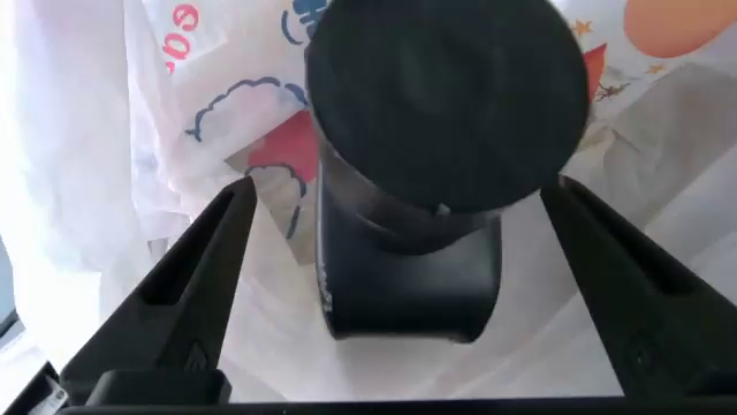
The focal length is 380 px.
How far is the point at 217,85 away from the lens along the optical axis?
0.17 metres

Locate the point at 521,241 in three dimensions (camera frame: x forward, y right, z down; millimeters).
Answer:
(153, 64, 15)

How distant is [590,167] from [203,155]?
0.18 metres

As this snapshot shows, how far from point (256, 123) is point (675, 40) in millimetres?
156

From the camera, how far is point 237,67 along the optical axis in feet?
0.58

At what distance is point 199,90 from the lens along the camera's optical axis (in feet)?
0.56

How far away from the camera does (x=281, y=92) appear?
0.18 metres

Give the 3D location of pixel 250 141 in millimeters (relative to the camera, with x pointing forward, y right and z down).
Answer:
(176, -54, -30)

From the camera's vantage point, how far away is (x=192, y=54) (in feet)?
0.55

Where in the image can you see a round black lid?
(449, 104)

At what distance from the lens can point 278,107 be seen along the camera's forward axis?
17.7cm

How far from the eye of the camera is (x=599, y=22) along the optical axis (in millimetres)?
101

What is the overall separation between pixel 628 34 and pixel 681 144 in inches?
3.81

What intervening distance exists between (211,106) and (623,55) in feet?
0.53

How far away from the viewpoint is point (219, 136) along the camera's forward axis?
17.2 centimetres
